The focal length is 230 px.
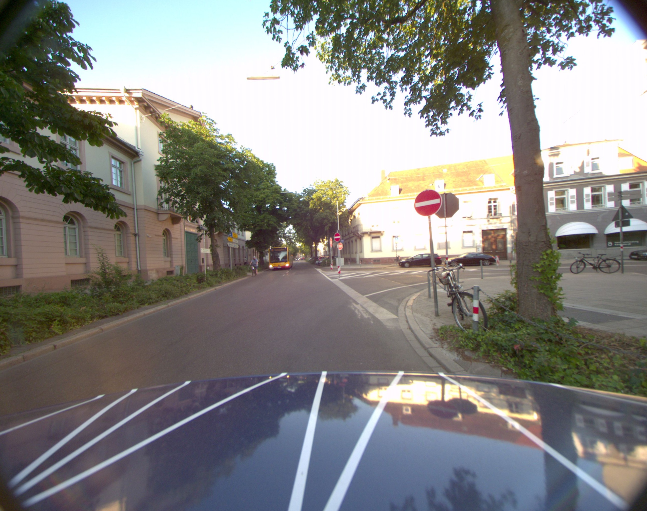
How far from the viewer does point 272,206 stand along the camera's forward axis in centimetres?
2892

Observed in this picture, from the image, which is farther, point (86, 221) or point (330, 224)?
point (330, 224)

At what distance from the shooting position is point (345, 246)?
1711 inches

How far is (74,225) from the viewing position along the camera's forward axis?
12.4 meters

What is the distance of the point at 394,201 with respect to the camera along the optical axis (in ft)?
95.8

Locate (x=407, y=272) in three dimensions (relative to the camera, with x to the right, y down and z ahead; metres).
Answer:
(6.81, 1.16, 18.65)

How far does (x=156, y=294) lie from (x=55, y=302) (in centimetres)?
274

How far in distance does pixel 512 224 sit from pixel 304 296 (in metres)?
27.9

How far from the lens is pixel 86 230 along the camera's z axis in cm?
1262

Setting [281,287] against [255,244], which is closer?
[281,287]

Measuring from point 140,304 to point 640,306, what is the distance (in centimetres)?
1367

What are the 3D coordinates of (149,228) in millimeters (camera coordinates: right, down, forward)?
(-13057, -2170, 16894)

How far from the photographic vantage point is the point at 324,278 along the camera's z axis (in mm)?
16087

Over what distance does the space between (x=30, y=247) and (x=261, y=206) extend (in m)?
21.4

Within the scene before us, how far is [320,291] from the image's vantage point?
10418 mm

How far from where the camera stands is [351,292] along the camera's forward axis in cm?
973

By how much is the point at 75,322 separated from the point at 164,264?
15.3 meters

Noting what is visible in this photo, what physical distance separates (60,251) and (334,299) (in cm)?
1378

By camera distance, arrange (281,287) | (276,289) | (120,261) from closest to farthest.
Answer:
(276,289) < (281,287) < (120,261)

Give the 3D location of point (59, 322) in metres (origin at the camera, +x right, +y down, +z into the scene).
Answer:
(-6.06, 1.48, 5.20)

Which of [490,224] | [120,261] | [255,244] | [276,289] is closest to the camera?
[276,289]

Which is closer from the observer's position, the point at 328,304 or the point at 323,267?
the point at 328,304

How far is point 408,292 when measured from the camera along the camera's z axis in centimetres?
918
